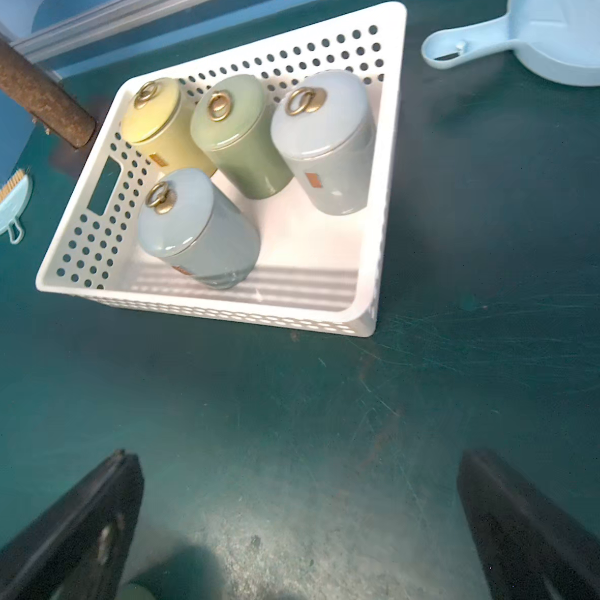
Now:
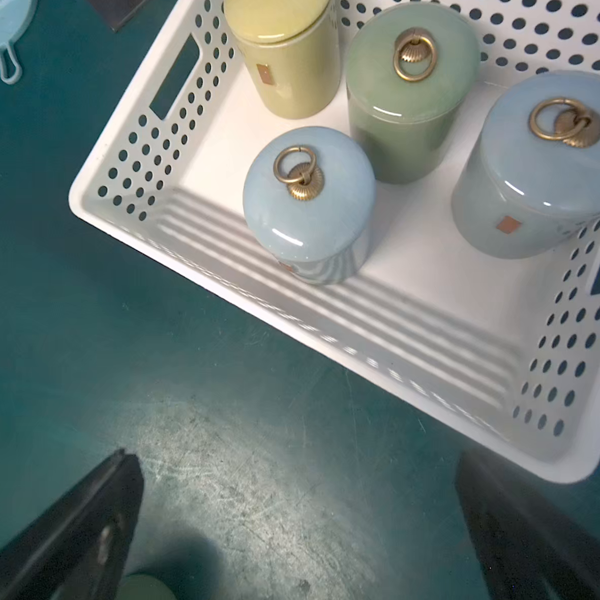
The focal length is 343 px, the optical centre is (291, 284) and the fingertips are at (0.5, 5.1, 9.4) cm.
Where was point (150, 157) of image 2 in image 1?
[96, 243]
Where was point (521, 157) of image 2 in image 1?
[289, 132]
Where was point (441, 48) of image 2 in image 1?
[233, 95]
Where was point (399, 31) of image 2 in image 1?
[209, 97]
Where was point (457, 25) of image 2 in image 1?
[246, 80]
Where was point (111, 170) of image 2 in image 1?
[64, 256]
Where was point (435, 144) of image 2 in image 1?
[278, 161]
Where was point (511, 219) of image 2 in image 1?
[309, 174]
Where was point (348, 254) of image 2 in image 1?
[228, 248]
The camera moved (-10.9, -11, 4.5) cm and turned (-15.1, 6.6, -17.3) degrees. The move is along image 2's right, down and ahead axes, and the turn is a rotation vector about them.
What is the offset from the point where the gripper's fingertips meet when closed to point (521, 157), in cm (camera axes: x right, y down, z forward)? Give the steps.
Same point in image 1: (289, 132)
Lens distortion: small
With the camera's turn undone = (289, 132) rotated by (15.1, -6.6, 17.3) degrees = (314, 9)
Shift in x = 314 - 521 = -207 px
Pixels from centre = 314 - 291 = 23 px
Depth = (focal length * move right - pixels from centre * move ahead) / shift = (343 * (-10.9) - 23 * 4.5) / (-207) = (-3738.7 - 103.5) / (-207) = -3842.2 / (-207) = 18.6 cm
Right of the camera ≈ 12.5 cm
Down from the camera ≈ -6.4 cm
Offset = (right, down, depth) - fingertips = (12.5, -6.4, 18.6) - (0.5, 5.1, 9.4) = (12.0, -11.5, 9.2) cm
Between the fingers? no
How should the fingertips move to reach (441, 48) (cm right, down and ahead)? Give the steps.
Same point in image 1: (233, 95)
Lens distortion: small
With the camera's turn undone = (233, 95) rotated by (15.1, -6.6, 17.3) degrees = (264, -70)
Shift in x = 264 - 441 = -177 px
Pixels from centre = 264 - 291 = -27 px
Depth = (focal length * move right - pixels from centre * move ahead) / shift = (343 * (-10.9) - (-27) * 4.5) / (-177) = (-3738.7 - (-121.5)) / (-177) = -3617.2 / (-177) = 20.4 cm
Right of the camera ≈ 8.9 cm
Down from the camera ≈ -13.1 cm
Offset = (right, down, depth) - fingertips = (8.9, -13.1, 20.4) - (0.5, 5.1, 9.4) = (8.4, -18.2, 11.0) cm
Between the fingers? no
